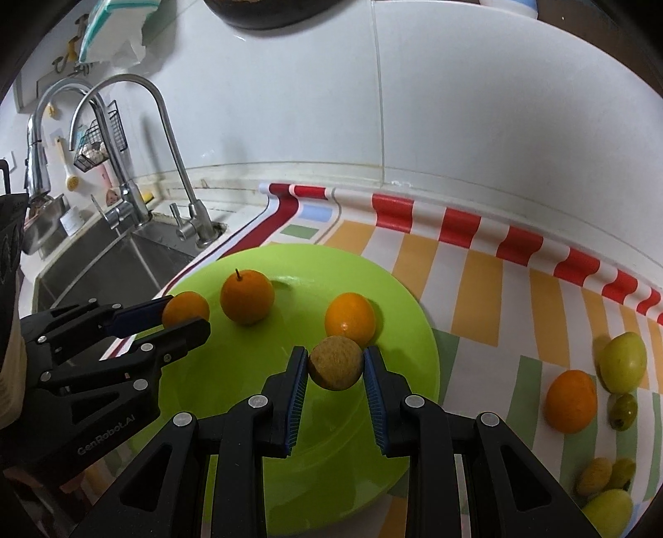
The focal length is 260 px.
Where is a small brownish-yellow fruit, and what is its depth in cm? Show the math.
Pixel: (335, 361)
Opposite edges: (335, 335), (335, 390)
Size in the image = 390 - 335 = 55 px
True size ≈ 2.5 cm
Depth = focal length × true size / size in the image = 260 × 2.5 / 55 = 11.8 cm
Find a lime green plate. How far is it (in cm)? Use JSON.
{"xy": [335, 471], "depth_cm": 10.1}
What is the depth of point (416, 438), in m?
0.062
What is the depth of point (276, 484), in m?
0.098
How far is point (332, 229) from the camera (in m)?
0.277
